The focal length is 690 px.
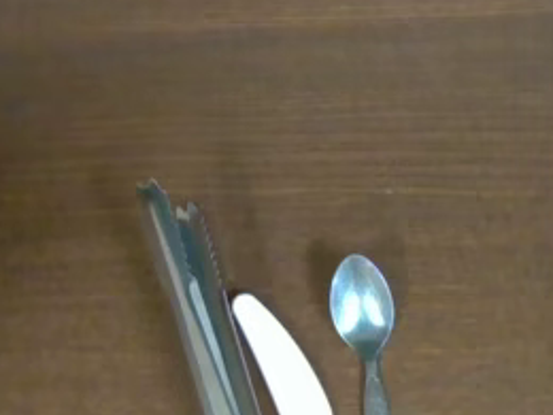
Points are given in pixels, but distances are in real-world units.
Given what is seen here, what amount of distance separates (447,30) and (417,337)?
0.165m

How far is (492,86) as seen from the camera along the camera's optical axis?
1.146 feet

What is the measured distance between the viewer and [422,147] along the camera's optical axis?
34.3 cm

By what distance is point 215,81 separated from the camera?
0.380 metres

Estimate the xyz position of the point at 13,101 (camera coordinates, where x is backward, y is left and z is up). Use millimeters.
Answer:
(-398, 142, 57)

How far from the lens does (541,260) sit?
309 mm

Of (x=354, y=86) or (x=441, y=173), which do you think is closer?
(x=441, y=173)

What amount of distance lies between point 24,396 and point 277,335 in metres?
0.123

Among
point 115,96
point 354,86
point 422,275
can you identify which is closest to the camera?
point 422,275

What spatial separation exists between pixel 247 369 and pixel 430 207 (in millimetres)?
116

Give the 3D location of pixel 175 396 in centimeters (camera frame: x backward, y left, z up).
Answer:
(-31.6, 4.6, -8.7)

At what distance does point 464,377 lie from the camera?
29.5 centimetres

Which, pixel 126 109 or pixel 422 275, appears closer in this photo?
pixel 422 275

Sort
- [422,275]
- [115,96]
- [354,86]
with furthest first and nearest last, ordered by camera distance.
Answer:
[115,96] → [354,86] → [422,275]

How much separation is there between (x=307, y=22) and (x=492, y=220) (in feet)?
0.489

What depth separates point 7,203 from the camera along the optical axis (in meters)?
0.373

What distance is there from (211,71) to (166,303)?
129 mm

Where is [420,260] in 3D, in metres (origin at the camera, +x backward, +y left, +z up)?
(-0.320, -0.068, -0.025)

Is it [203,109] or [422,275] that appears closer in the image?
[422,275]

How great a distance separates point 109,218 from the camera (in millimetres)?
359

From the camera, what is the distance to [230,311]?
1.076 ft

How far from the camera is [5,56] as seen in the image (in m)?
0.411

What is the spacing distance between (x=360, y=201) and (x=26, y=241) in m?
0.170
